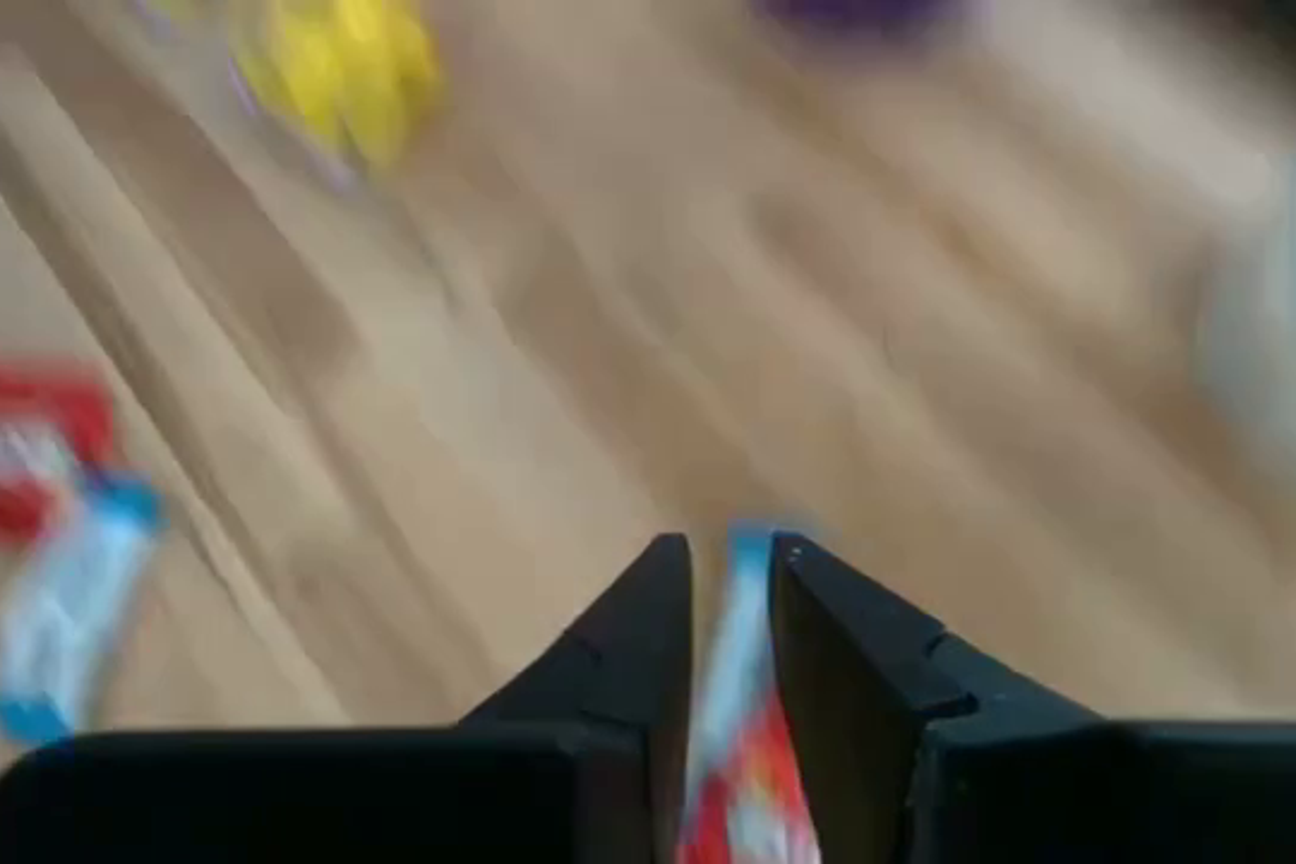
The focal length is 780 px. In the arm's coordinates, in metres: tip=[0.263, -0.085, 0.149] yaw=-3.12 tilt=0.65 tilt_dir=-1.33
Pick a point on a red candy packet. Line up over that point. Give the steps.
Red candy packet: pixel (18, 416)
Where the gripper would land: (777, 614)
Offset right in the picture: about -0.295 m
Offset up in the picture: about 0.076 m
Picture right, in the arm's axes = (cos(yaw), sin(yaw)) = (cos(-3.12), sin(-3.12)) = (-1.000, -0.022)
Picture up, in the arm's axes = (-sin(yaw), cos(yaw)) = (0.022, -1.000)
Move = offset right * picture right + offset up * picture up = -0.295 * (-1.000, -0.022) + 0.076 * (0.022, -1.000) = (0.297, -0.070) m
Target = tip + move = (0.263, -0.085) + (0.297, -0.070) = (0.560, -0.155) m
Distance to move = sqrt(0.297^2 + (-0.070)^2) = 0.305 m
Lined up before the move (within 0.02 m)? 0.305 >= 0.02, so no
